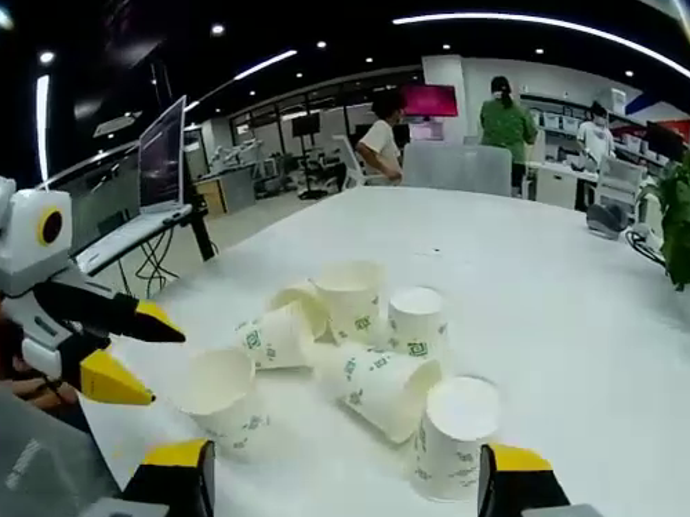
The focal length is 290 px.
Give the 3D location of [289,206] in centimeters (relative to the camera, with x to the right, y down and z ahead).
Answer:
(-82.7, -79.8, 425.3)

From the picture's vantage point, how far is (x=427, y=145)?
3.579 ft

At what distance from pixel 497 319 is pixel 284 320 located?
27.2 centimetres

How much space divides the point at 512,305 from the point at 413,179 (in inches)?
34.03

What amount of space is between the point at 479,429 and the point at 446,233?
55.6 cm

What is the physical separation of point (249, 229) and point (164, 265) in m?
1.100

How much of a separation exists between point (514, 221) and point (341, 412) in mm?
701

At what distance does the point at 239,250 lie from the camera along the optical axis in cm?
71.4

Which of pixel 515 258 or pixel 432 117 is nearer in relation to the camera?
pixel 515 258

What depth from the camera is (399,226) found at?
711mm

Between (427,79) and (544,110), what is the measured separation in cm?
183.4

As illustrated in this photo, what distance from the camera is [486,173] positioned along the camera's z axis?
978 millimetres

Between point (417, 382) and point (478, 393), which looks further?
point (417, 382)

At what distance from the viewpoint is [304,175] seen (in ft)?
16.656

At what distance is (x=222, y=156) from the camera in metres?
4.697

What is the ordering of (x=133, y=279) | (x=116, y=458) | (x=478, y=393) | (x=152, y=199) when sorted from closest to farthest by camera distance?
(x=478, y=393), (x=116, y=458), (x=152, y=199), (x=133, y=279)

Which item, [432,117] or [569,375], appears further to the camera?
[432,117]

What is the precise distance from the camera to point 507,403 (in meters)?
0.224

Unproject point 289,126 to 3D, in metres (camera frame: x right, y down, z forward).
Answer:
(-1.057, -2.606, 5.156)

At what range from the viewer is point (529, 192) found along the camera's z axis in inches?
84.22

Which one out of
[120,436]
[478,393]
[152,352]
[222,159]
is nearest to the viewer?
[478,393]

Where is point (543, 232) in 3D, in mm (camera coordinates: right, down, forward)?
(504, -88, 620)

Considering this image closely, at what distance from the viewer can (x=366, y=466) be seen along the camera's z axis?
19.1cm
